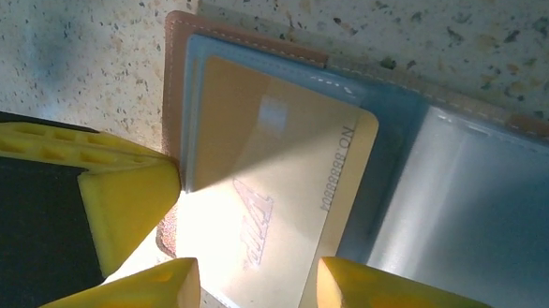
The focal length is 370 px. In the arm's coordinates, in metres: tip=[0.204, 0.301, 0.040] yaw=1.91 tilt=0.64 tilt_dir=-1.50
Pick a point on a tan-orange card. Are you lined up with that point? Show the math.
Tan-orange card: pixel (270, 174)
Spot straight below the gripper: (294, 242)
Gap right in the picture ≈ -0.009 m
Gap up in the picture ≈ 0.019 m
Picture right, in the arm's axes = (cos(yaw), sin(yaw)) = (cos(1.91), sin(1.91)) = (-0.333, 0.943)
Picture up, in the arm's axes = (-sin(yaw), cos(yaw)) = (-0.943, -0.333)
Move = gap right × picture right + gap up × picture up = -0.009 × (-0.333, 0.943) + 0.019 × (-0.943, -0.333) = (-0.015, -0.015) m
Target = tip + move = (0.204, 0.301) + (-0.015, -0.015) = (0.189, 0.286) m
Length of the move = √((-0.015)² + (-0.015)²) = 0.021 m
Lined up (within 0.02 m)? 0.021 ≥ 0.02, so no
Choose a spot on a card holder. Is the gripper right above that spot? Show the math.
Card holder: pixel (173, 51)
Spot straight below the gripper: (294, 242)
Gap right in the picture ≈ -0.058 m
Gap up in the picture ≈ 0.052 m
Picture right, in the arm's axes = (cos(yaw), sin(yaw)) = (cos(1.91), sin(1.91)) = (-0.333, 0.943)
Picture up, in the arm's axes = (-sin(yaw), cos(yaw)) = (-0.943, -0.333)
Move = gap right × picture right + gap up × picture up = -0.058 × (-0.333, 0.943) + 0.052 × (-0.943, -0.333) = (-0.030, -0.072) m
Target = tip + move = (0.204, 0.301) + (-0.030, -0.072) = (0.174, 0.229) m
Length of the move = √((-0.030)² + (-0.072)²) = 0.078 m
Lined up (within 0.02 m)? 0.078 ≥ 0.02, so no
